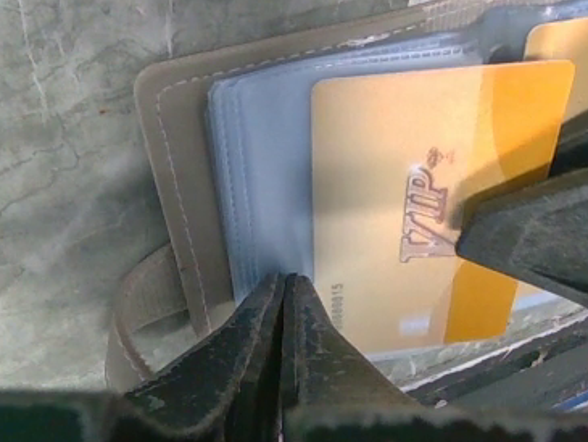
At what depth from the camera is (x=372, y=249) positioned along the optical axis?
15.0 cm

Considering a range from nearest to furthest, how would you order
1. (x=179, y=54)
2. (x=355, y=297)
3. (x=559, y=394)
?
(x=179, y=54) → (x=355, y=297) → (x=559, y=394)

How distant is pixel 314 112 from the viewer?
12.6cm

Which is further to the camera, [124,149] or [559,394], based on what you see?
[559,394]

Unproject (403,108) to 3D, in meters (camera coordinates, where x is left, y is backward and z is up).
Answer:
(-0.023, -0.129, 0.023)

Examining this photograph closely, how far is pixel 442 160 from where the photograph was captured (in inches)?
5.42

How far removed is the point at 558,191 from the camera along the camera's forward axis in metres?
0.13

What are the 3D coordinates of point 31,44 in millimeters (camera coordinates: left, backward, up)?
(43, -104, 29)

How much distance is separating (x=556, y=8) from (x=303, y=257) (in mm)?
79

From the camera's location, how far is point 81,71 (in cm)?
11.0

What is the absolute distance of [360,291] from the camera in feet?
0.52

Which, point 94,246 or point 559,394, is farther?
point 559,394

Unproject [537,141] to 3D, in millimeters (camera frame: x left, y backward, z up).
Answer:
(-55, -140, 18)

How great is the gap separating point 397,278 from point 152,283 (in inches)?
2.34

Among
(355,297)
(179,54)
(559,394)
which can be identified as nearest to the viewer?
(179,54)

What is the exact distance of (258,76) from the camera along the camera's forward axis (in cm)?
11.8

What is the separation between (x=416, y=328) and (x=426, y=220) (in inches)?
1.48

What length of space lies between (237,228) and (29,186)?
0.04 meters

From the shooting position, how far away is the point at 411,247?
15.2 centimetres

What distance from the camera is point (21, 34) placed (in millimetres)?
103

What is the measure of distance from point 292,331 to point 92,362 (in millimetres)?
66

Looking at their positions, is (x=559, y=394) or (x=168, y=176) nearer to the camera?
(x=168, y=176)

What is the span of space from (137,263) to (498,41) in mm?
92
